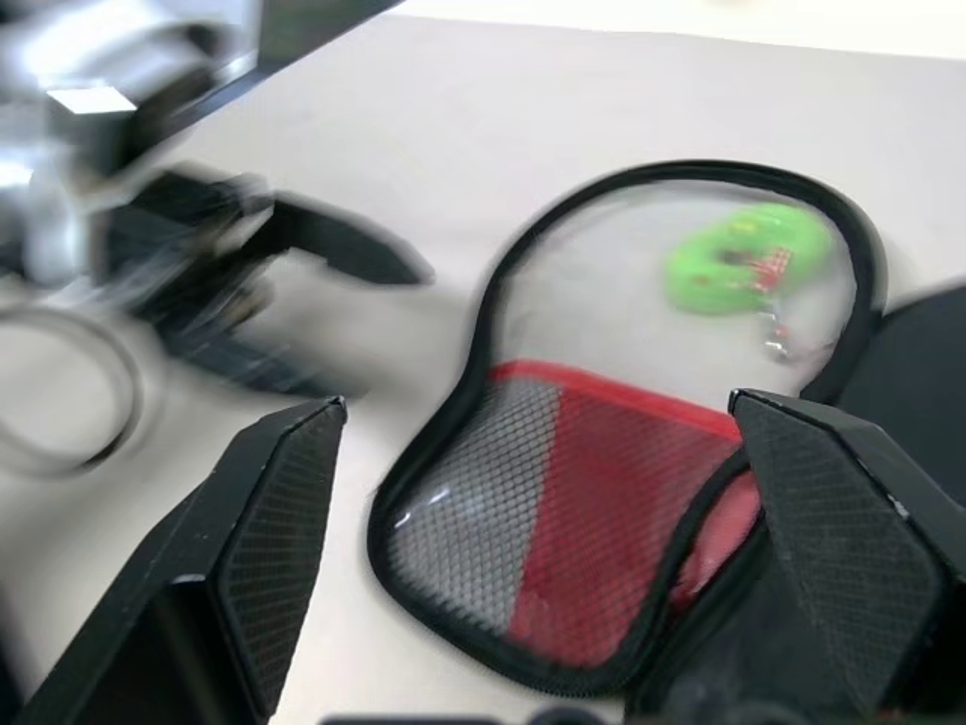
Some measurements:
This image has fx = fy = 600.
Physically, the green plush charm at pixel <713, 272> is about 87 mm in length.
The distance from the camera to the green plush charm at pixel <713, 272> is 299 mm.
